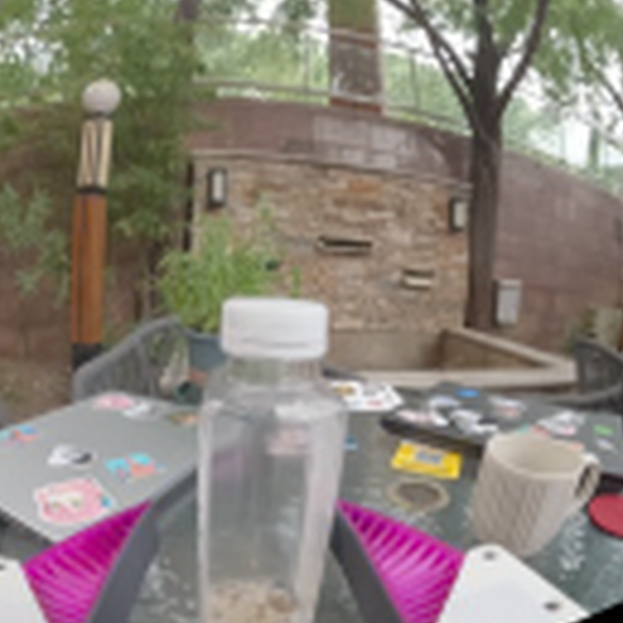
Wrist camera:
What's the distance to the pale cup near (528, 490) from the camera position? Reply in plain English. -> The camera's distance to the pale cup near (528, 490) comes out to 0.8 ft.
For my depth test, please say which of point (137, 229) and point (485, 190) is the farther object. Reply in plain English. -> Comparing point (485, 190) and point (137, 229), the more distant object is point (485, 190).
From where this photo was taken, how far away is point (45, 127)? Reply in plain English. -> From the lens, point (45, 127) is about 7.4 ft away.
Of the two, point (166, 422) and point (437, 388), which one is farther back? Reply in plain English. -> Given point (166, 422) and point (437, 388), the farther one from the lens is point (437, 388).
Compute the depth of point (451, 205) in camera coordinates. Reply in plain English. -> In camera coordinates, point (451, 205) has a depth of 12.0 ft.
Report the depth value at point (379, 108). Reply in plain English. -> The estimated depth of point (379, 108) from the camera is 11.2 ft.
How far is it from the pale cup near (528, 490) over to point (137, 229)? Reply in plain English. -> The pale cup near (528, 490) and point (137, 229) sit about 9.3 ft from each other.
